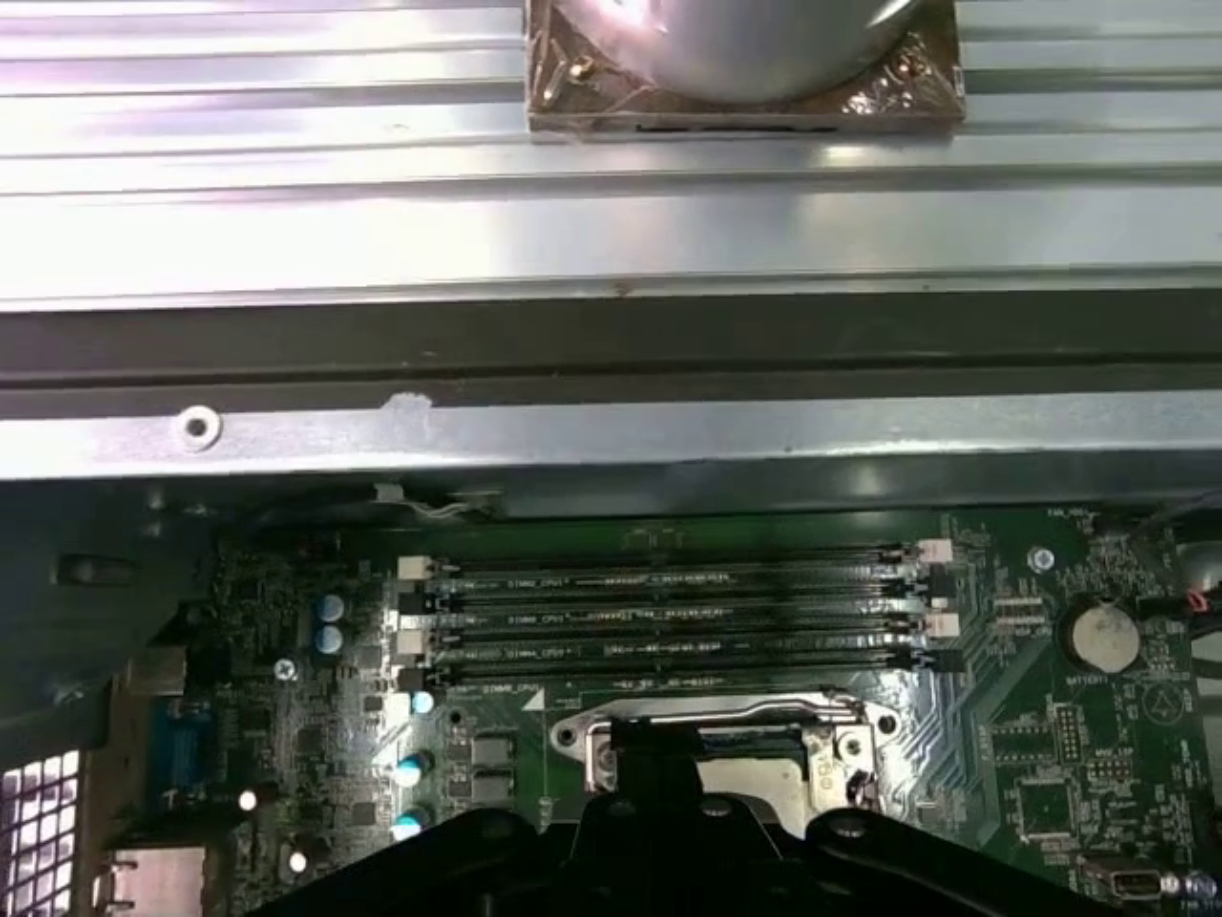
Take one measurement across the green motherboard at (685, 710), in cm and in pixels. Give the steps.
Real size ≈ 30.8 cm
Opposite edges: (164, 716), (1197, 705)
Size in the image = √((1197 - 164)² + (716 - 705)²) = 1033 px
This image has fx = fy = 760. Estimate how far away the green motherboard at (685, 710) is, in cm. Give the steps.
Distance from the camera = focal length · real size / size in the image = 760 · 30.8 / 1033 = 22.7 cm
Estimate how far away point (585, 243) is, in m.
0.273
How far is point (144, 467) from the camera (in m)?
0.082
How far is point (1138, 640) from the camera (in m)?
0.230
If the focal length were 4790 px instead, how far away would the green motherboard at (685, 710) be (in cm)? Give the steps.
Distance from the camera = focal length · real size / size in the image = 4790 · 30.8 / 1033 = 142.8 cm
